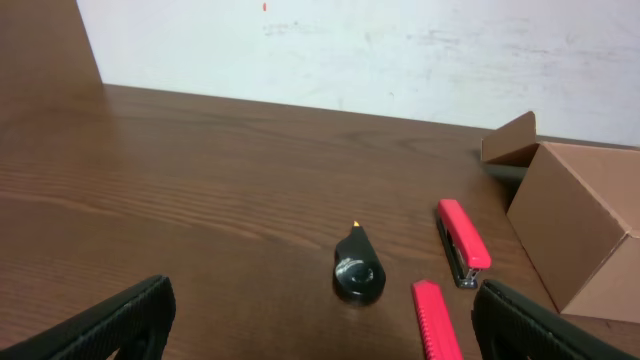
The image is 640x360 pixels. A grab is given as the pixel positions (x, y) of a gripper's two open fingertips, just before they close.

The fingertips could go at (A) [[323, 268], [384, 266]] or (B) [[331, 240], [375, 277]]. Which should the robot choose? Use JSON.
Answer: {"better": "A", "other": "finger_hits_object"}

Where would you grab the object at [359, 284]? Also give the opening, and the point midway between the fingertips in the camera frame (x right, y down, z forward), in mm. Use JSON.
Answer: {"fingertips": [[322, 261], [381, 254]], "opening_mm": 59, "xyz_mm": [29, 74, 311]}

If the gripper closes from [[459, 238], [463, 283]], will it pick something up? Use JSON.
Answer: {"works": false, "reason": "finger_hits_object"}

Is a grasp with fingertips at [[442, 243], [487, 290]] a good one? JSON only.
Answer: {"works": false, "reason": "finger_hits_object"}

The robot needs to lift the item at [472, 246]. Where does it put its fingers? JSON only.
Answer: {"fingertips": [[432, 265], [493, 264]]}

